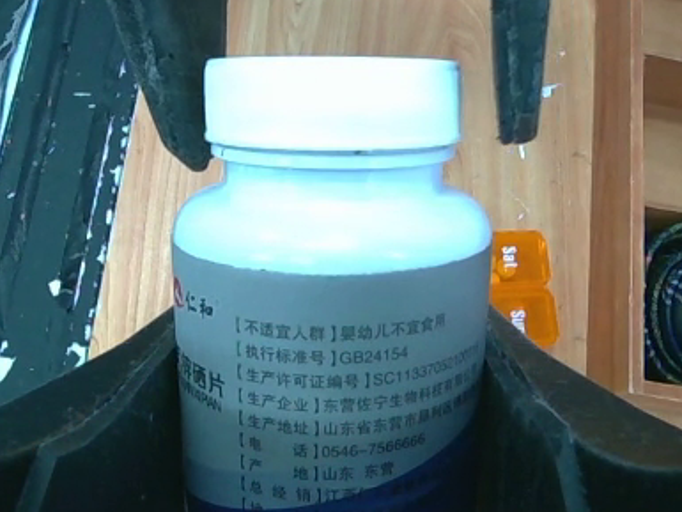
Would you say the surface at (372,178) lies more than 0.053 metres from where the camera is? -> Yes.
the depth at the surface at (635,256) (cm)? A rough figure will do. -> 31 centimetres.
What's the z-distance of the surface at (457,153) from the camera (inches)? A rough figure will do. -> 15 inches.
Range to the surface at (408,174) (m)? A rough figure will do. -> 0.09 metres.
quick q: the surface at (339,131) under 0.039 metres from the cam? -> No.
